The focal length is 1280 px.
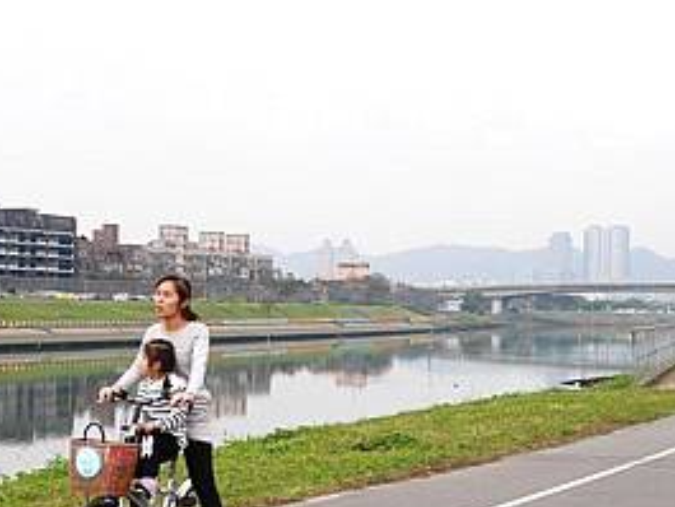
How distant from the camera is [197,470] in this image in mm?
7891

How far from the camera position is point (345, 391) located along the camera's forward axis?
47.2 meters

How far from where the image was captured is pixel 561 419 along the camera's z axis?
18.8 metres

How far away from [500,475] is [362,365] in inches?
2122

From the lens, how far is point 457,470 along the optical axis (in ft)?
44.8

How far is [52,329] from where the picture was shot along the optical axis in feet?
259

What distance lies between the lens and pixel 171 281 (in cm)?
788

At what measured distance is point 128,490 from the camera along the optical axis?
7.51 meters

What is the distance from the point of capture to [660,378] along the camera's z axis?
29590mm

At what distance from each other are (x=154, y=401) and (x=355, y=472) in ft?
18.1

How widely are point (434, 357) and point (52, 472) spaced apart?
6242 cm

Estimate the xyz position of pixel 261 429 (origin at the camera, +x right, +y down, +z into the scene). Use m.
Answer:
(-1.86, 4.30, 31.14)

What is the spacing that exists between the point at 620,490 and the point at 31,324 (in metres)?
70.3

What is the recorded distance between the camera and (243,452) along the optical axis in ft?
55.0

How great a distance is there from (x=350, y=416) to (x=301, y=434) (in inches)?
617

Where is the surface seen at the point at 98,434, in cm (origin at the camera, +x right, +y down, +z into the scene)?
(-140, 106, 748)

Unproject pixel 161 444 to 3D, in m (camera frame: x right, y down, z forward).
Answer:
(-1.06, 1.15, 7.70)

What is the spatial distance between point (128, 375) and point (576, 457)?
8367 mm
